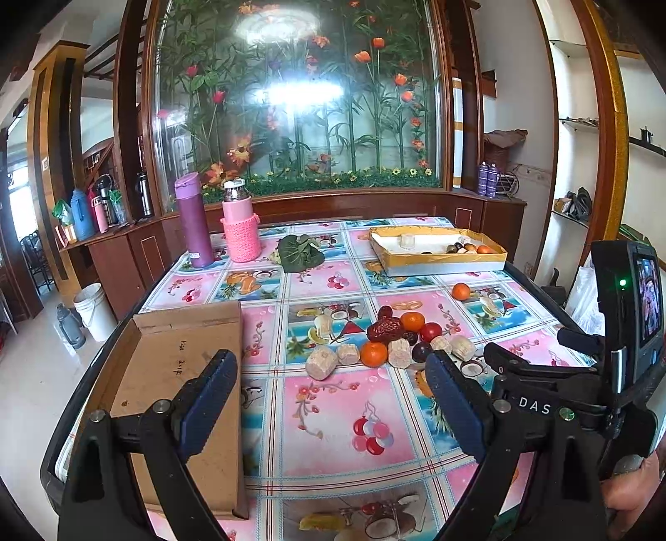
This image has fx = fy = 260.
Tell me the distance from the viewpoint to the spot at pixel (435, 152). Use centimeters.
137.5 centimeters
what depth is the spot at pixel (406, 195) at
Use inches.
55.0 inches
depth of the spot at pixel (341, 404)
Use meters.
0.251 meters
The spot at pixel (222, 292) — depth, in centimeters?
46.1 centimeters
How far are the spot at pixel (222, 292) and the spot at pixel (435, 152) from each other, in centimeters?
150.5 centimeters
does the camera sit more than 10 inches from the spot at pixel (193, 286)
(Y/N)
Y
